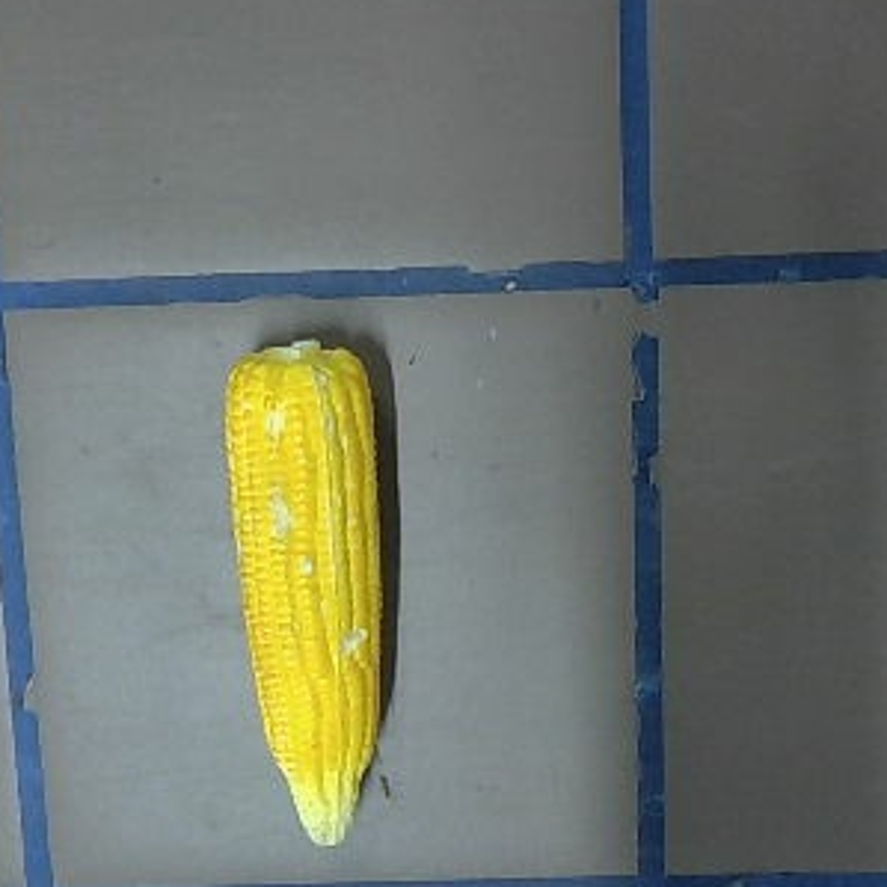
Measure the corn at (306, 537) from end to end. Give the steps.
Physical span ≈ 18.3 cm
Endpoints: (293, 345), (327, 843)
Apparent span = √((327 - 293)² + (843 - 345)²) = 499 px
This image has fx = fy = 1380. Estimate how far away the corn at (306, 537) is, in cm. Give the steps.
Depth = focal length × physical span / apparent span = 1380 × 18.3 / 499 = 50.6 cm
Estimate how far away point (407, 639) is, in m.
0.52
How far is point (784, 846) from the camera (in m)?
0.53
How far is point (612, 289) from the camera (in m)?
0.50
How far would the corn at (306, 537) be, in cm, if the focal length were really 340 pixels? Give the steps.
Depth = focal length × physical span / apparent span = 340 × 18.3 / 499 = 12.5 cm
